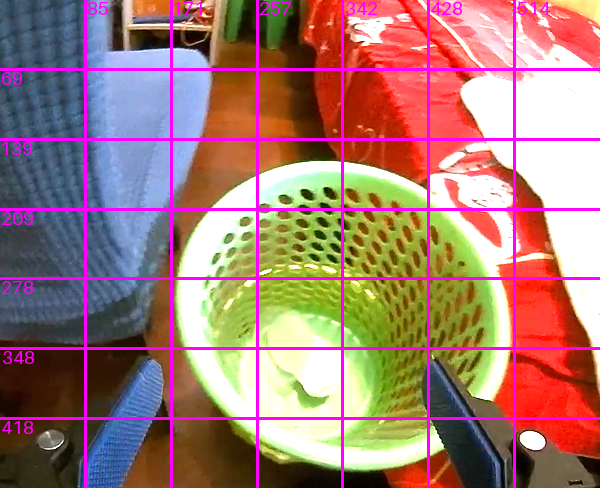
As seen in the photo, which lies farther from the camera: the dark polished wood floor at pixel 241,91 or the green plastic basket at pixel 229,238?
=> The dark polished wood floor.
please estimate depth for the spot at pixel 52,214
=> 6.4 in.
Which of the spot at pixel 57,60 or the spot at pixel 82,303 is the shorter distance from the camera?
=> The spot at pixel 57,60.
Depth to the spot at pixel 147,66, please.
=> 17.8 in.
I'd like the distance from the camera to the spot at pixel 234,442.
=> 23.4 in.
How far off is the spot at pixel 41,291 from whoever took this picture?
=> 8.5 in.
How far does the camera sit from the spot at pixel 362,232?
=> 16.0 in.
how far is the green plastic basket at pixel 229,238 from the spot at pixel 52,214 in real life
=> 7.0 in.
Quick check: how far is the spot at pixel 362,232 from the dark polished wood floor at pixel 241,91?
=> 40.1 in.
